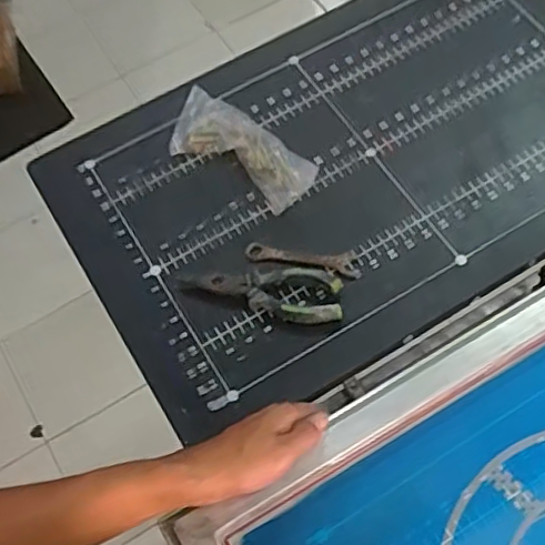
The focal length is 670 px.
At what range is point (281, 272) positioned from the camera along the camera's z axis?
0.651 metres

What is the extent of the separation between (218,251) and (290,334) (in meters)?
0.123

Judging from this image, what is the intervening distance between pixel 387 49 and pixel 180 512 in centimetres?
56.4

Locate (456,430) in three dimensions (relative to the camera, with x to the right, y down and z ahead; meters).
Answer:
(0.156, 0.133, 0.541)

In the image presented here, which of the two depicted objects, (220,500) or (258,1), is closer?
(220,500)

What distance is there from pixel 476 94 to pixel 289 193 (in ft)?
0.784

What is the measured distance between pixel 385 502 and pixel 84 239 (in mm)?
403

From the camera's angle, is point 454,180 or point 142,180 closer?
point 454,180

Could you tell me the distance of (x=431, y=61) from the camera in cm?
79.2

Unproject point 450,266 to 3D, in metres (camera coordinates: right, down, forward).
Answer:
(0.172, -0.005, 0.640)

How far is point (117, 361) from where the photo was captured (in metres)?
1.734

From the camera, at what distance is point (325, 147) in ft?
2.427

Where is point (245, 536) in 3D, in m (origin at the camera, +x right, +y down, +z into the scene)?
(-0.023, 0.217, 0.535)

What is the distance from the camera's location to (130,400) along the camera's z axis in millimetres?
1684

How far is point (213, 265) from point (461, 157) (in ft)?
0.905

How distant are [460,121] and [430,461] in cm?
38.2

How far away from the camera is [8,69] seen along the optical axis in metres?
2.460

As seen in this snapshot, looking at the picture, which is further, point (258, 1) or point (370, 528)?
point (258, 1)

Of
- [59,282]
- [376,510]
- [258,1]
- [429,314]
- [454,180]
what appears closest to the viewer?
[376,510]

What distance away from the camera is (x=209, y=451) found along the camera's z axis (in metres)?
0.507

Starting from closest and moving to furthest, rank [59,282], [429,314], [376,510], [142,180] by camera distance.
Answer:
1. [376,510]
2. [429,314]
3. [142,180]
4. [59,282]

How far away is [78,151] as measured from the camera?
80.1cm

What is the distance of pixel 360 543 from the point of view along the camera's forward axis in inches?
20.02
